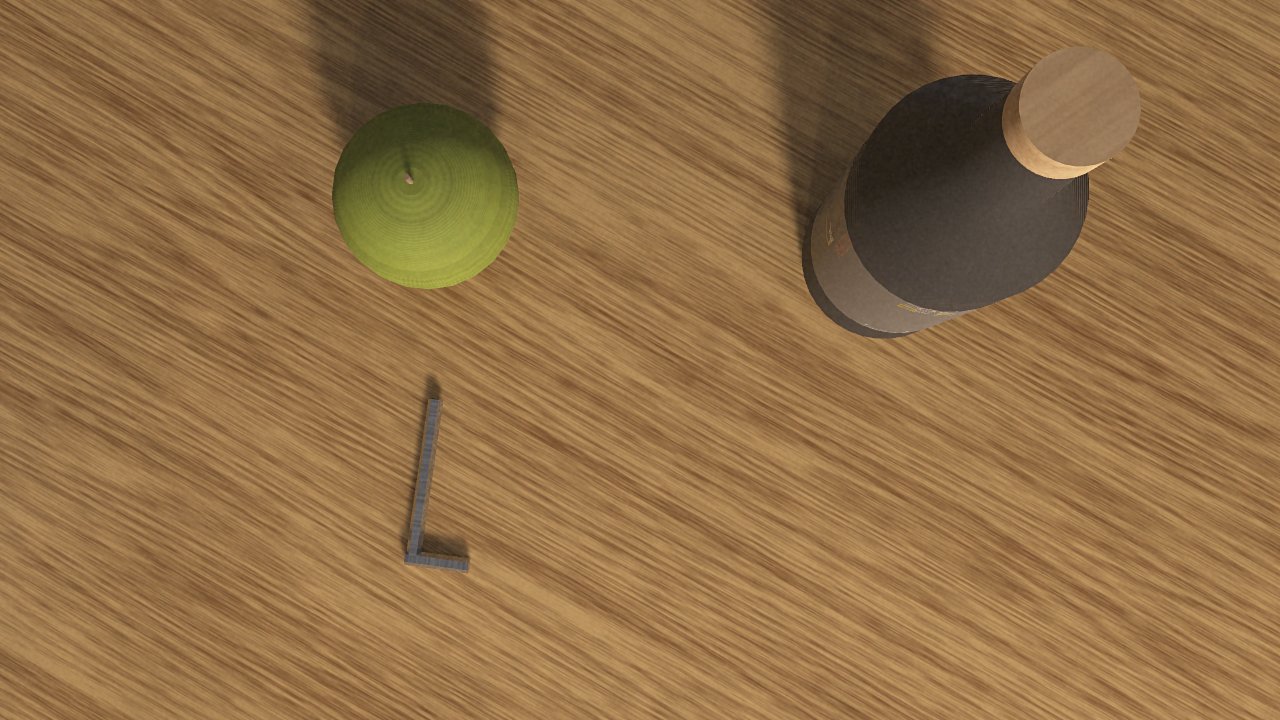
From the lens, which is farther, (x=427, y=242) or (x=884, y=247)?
(x=427, y=242)

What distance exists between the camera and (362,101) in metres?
0.647

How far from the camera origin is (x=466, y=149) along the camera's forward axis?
0.577m

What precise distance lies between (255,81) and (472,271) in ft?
0.497

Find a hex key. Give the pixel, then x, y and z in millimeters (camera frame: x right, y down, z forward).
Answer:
(423, 497), at (-100, 63, 632)

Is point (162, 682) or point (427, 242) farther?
point (162, 682)

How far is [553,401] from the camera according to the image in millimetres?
639

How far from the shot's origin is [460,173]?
1.880 ft

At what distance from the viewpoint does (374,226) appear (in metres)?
0.575

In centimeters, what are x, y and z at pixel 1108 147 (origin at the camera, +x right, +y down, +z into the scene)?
(11.6, -5.2, 33.9)

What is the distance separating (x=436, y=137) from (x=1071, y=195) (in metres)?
0.270

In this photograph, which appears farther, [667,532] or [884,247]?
[667,532]

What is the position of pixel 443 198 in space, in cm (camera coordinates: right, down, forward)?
(-8.2, -6.7, 57.0)

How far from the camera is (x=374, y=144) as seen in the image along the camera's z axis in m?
0.576

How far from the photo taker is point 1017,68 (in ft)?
2.111

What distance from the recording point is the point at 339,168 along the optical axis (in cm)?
58.7

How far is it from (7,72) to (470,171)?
0.248m

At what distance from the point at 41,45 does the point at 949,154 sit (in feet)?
1.496
